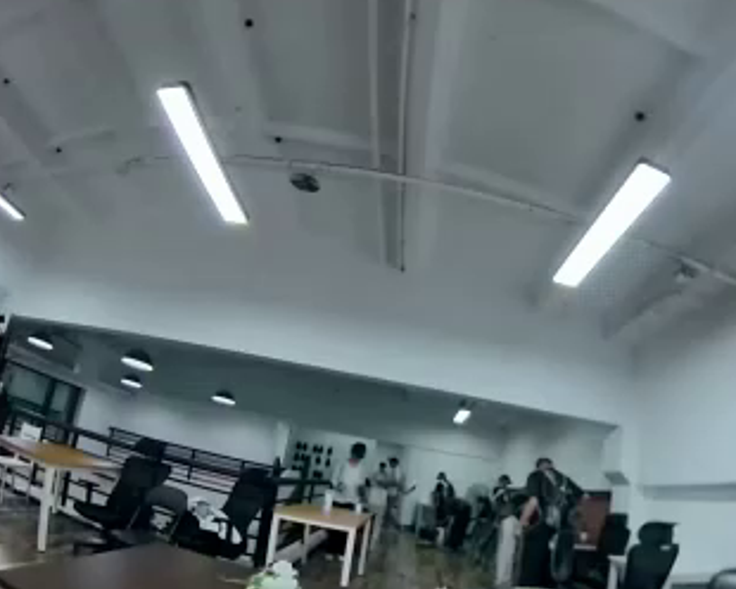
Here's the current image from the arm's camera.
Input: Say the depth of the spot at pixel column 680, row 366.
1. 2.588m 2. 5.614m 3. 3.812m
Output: 1. 2.588m
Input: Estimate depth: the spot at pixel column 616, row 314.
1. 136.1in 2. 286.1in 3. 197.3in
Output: 1. 136.1in
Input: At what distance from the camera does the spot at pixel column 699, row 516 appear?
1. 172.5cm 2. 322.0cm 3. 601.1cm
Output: 1. 172.5cm
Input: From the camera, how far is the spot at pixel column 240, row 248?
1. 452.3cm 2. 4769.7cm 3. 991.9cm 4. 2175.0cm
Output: 1. 452.3cm
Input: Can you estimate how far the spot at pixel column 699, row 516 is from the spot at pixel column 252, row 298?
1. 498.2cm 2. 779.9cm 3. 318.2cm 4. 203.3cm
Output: 1. 498.2cm
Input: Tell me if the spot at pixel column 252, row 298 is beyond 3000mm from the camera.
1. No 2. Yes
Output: 2. Yes
